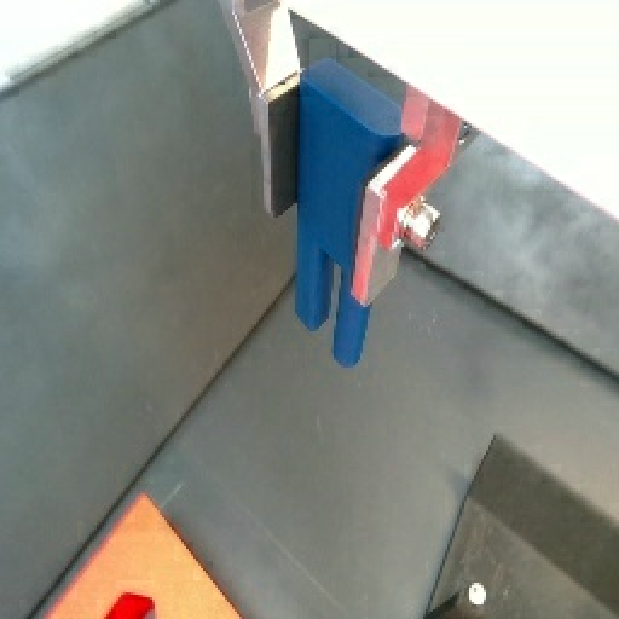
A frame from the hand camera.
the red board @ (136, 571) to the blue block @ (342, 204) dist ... 196 millimeters.
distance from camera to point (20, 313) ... 247 millimeters.
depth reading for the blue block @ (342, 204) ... 141 millimeters.
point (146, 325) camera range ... 294 millimeters.
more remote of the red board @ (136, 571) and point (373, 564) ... Point (373, 564).
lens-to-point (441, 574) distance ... 254 millimeters.
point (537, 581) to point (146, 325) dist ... 310 millimeters.
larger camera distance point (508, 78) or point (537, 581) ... Point (537, 581).
